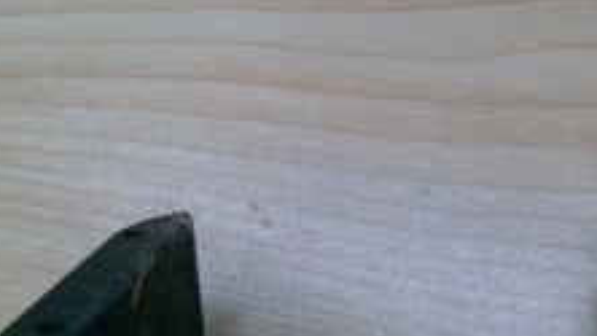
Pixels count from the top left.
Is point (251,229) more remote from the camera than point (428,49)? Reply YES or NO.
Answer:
NO.
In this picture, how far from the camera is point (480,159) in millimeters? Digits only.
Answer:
116
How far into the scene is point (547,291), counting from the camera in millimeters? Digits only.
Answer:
99
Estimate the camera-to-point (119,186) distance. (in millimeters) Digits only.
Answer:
122
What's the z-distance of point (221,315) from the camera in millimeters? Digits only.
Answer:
104
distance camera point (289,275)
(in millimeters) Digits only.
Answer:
107
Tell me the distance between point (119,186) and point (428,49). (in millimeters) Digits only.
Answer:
73
